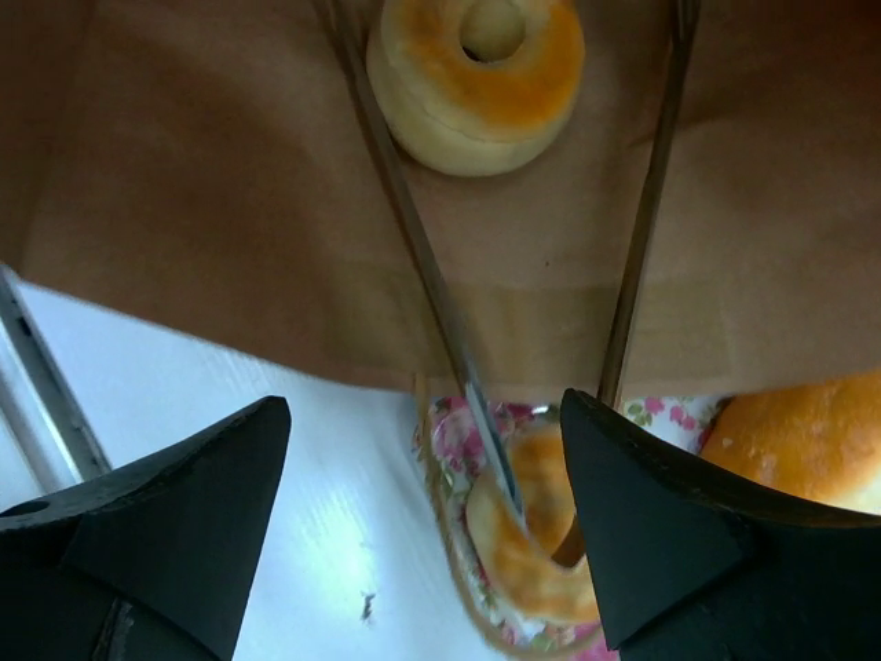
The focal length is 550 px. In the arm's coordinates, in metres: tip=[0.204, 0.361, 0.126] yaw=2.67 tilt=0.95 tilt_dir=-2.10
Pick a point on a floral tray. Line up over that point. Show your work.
Floral tray: at (677, 420)
Where the gripper would land: (415, 392)
Error right in the picture ≈ 0.120 m
Error up in the picture ≈ -0.014 m
Picture right, in the arm's axes = (cos(yaw), sin(yaw)) = (cos(2.67), sin(2.67)) = (-0.891, 0.454)
Picture up, in the arm's axes = (-sin(yaw), cos(yaw)) = (-0.454, -0.891)
Move = error right × picture right + error up × picture up = 0.120 × (-0.891, 0.454) + (-0.014) × (-0.454, -0.891) = (-0.101, 0.067) m
Target = tip + move = (0.204, 0.361) + (-0.101, 0.067) = (0.103, 0.428) m
Distance to move = √((-0.101)² + 0.067²) = 0.121 m
Lined up already (within 0.02 m)? 0.121 ≥ 0.02, so no
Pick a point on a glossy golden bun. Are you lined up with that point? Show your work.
Glossy golden bun: at (552, 592)
Where the gripper would land: (415, 392)
Error right in the picture ≈ 0.048 m
Error up in the picture ≈ -0.071 m
Picture right, in the arm's axes = (cos(yaw), sin(yaw)) = (cos(2.67), sin(2.67)) = (-0.891, 0.454)
Picture up, in the arm's axes = (-sin(yaw), cos(yaw)) = (-0.454, -0.891)
Move = error right × picture right + error up × picture up = 0.048 × (-0.891, 0.454) + (-0.071) × (-0.454, -0.891) = (-0.011, 0.085) m
Target = tip + move = (0.204, 0.361) + (-0.011, 0.085) = (0.193, 0.446) m
Distance to move = √((-0.011)² + 0.085²) = 0.086 m
Lined up (within 0.02 m)? 0.086 ≥ 0.02, so no
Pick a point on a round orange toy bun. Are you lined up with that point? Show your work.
Round orange toy bun: at (805, 441)
Where the gripper would land: (415, 392)
Error right in the picture ≈ 0.146 m
Error up in the picture ≈ -0.019 m
Picture right, in the arm's axes = (cos(yaw), sin(yaw)) = (cos(2.67), sin(2.67)) = (-0.891, 0.454)
Picture up, in the arm's axes = (-sin(yaw), cos(yaw)) = (-0.454, -0.891)
Move = error right × picture right + error up × picture up = 0.146 × (-0.891, 0.454) + (-0.019) × (-0.454, -0.891) = (-0.121, 0.083) m
Target = tip + move = (0.204, 0.361) + (-0.121, 0.083) = (0.083, 0.444) m
Distance to move = √((-0.121)² + 0.083²) = 0.147 m
Lined up (within 0.02 m)? 0.147 ≥ 0.02, so no
